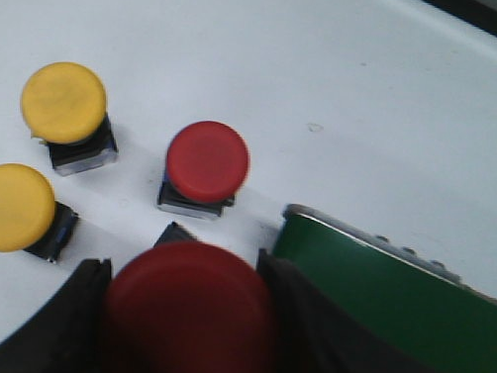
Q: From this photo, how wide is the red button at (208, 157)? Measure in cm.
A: Roughly 3.7 cm.
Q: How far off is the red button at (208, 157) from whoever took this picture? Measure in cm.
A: Roughly 21.8 cm.
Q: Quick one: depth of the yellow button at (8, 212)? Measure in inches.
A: Roughly 8.1 in.
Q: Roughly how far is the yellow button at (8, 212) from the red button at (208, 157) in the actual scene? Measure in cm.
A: Roughly 8.9 cm.
